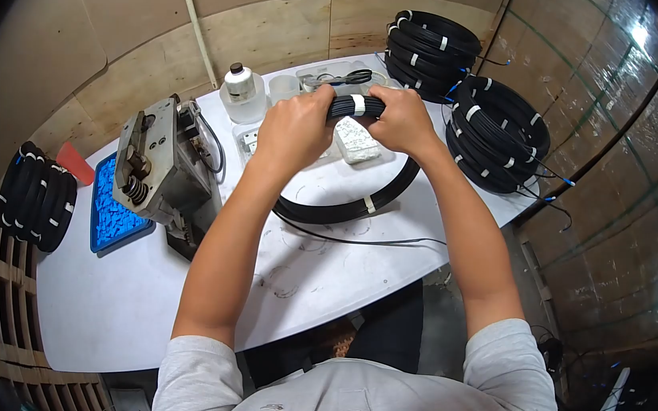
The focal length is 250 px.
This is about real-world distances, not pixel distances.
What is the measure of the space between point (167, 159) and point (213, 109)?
41.0 centimetres

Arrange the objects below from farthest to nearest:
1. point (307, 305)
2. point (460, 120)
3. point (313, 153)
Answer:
point (460, 120) → point (307, 305) → point (313, 153)

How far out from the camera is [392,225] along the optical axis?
0.514m

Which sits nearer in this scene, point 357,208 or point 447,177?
point 447,177

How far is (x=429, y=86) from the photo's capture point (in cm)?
62.1

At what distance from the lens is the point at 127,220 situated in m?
0.467

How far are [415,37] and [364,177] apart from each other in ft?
1.364

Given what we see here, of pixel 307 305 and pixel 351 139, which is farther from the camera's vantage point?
pixel 351 139

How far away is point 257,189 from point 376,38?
0.949 meters

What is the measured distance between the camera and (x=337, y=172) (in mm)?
571

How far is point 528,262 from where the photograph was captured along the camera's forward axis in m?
1.154

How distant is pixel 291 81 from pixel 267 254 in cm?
47.0

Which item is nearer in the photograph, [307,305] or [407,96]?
[407,96]

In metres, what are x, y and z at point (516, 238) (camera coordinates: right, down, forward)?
(1.176, 0.208, 1.204)

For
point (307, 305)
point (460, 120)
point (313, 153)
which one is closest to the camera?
point (313, 153)

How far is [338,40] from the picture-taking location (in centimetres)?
81.4

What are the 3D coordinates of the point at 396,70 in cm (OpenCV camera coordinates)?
(21.2, -42.6, 66.8)

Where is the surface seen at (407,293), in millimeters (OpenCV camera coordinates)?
(226, 255, 654)

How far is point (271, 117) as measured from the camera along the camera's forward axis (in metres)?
0.289

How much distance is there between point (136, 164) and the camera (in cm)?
27.5

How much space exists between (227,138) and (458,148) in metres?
0.617

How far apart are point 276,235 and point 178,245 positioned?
0.227 meters

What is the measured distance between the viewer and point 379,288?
1.476ft
